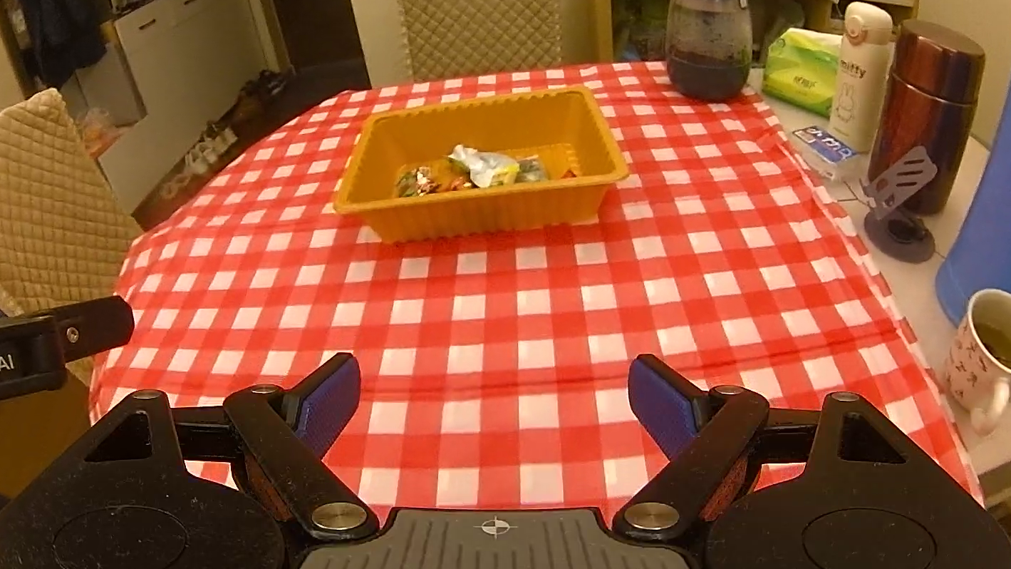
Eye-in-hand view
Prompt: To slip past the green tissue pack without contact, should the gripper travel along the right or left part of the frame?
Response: left

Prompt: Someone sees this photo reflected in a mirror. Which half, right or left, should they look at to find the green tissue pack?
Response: left

